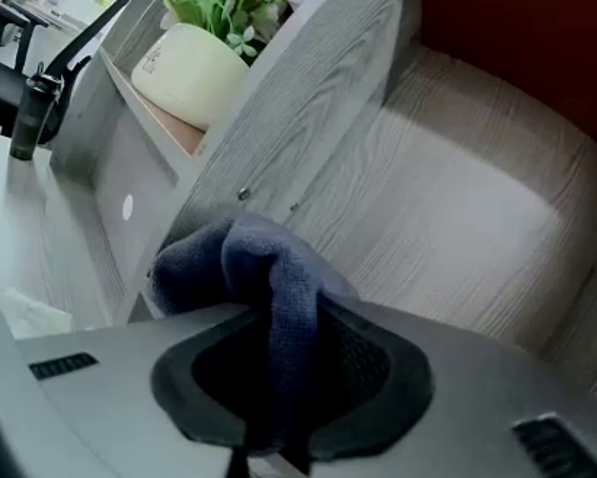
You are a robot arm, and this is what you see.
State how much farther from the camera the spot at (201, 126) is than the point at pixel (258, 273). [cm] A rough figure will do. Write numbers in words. seven centimetres
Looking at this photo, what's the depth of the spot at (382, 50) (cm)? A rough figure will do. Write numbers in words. eleven centimetres
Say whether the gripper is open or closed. Partly open, around a cloth
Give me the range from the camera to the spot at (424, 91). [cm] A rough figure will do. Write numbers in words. sixteen centimetres
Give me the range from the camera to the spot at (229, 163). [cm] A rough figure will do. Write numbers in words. ten centimetres
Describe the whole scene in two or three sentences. A gripper with dark fingertips is at the bottom of the view, with a dark blue-grey cloth between its fingers. Behind it are grey wood-grain surfaces and a pale pot holding a green leafy plant with white flowers. A dark bottle-like object stands on a light surface at the upper left, and there is a dark red area at the upper right.
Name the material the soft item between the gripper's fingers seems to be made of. Soft, fuzzy fabric
